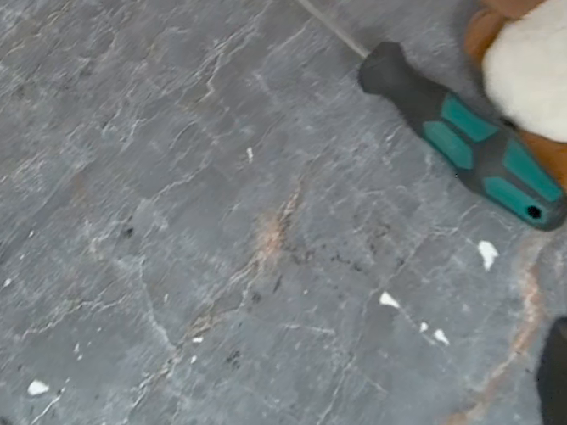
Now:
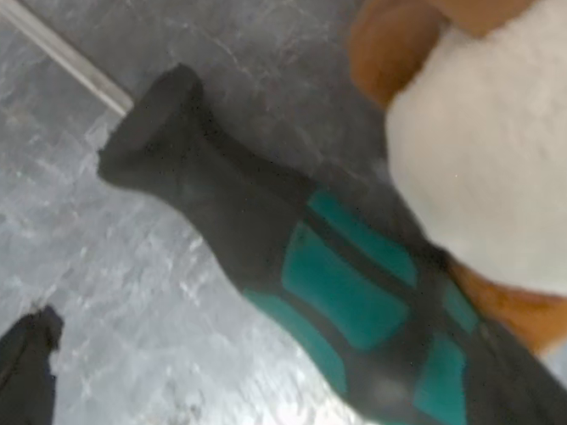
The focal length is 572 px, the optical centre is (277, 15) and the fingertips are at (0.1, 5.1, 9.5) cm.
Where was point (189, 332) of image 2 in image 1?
[386, 183]
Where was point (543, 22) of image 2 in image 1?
[541, 9]
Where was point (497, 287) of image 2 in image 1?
[539, 138]
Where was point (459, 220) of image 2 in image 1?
[517, 89]
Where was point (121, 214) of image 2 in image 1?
[353, 120]
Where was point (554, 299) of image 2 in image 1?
out of view
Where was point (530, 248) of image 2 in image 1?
[547, 94]
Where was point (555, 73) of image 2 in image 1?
[547, 24]
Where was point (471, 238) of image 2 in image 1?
[522, 95]
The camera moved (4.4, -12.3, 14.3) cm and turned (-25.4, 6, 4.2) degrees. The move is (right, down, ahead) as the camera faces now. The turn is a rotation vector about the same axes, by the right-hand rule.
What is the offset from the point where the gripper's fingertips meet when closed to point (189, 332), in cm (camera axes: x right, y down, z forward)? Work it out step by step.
Same point in image 1: (386, 183)
Lens distortion: small
With the camera's turn undone = (386, 183) rotated by (25.4, -6, -4.2) degrees = (324, -82)
Disparity in y = -82 − 332 = -414 px
Pixels from centre = -82 − 15 = -97 px
Depth = (focal length × move down − pixels from centre × move ahead) ÷ disparity = (572 × (-12.3) − (-97) × 14.3) ÷ (-414) = (-7035.6 − (-1387.1)) ÷ (-414) = -5648.5 ÷ (-414) = 13.6 cm
Right of the camera ≈ -2.1 cm
Down from the camera ≈ 7.1 cm
From the fingertips = (right, down, depth) − fingertips = (-2.1, 7.1, 13.6) − (0.1, 5.1, 9.5) = (-2.2, 2.0, 4.1) cm
Would the fingertips close on that exact spot? no
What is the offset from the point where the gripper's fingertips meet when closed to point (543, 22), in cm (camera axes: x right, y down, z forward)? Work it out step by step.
Same point in image 1: (541, 9)
Lens distortion: small
With the camera's turn undone = (541, 9) rotated by (25.4, -6, -4.2) degrees = (486, -277)
Disparity in y = -277 − 22 = -299 px
Pixels from centre = -277 − 15 = -292 px
Depth = (focal length × move down − pixels from centre × move ahead) ÷ disparity = (572 × (-12.3) − (-292) × 14.3) ÷ (-299) = (-7035.6 − (-4175.6)) ÷ (-299) = -2860 ÷ (-299) = 9.6 cm
Right of the camera = (x − centre x) × depth ÷ focal length = (543 − 277) × 9.6 ÷ 572 = 4.5 cm
Down from the camera = (y − centre y) × depth ÷ focal length = (22 − 15) × 9.6 ÷ 572 = 0.1 cm
From the fingertips = (right, down, depth) − fingertips = (4.5, 0.1, 9.6) − (0.1, 5.1, 9.5) = (4.4, -5.0, 0.1) cm
Would the fingertips close on that exact spot? no
